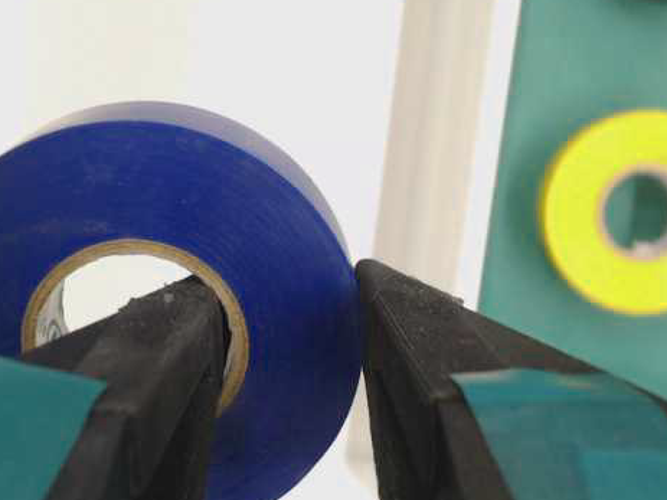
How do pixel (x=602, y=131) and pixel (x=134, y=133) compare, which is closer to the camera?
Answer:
Pixel (x=134, y=133)
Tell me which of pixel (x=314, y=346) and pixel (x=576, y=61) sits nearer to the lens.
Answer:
Pixel (x=314, y=346)
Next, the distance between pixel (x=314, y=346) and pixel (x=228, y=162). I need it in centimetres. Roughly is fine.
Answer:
3 cm
